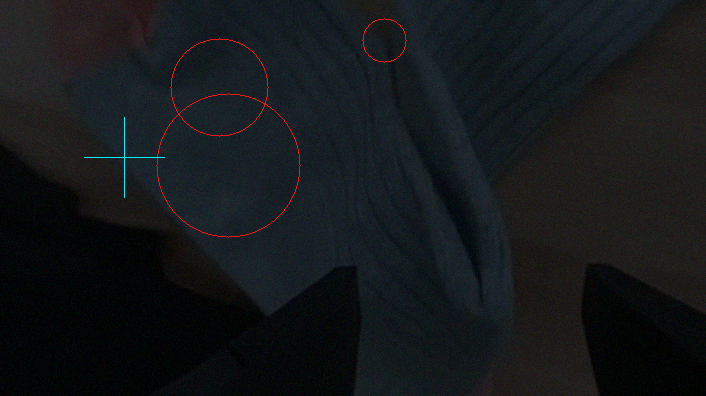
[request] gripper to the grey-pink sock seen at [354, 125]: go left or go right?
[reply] left
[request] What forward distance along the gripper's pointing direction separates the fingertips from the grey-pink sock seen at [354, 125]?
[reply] around 74 mm
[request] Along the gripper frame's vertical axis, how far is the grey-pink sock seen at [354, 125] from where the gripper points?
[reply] up: 9 mm
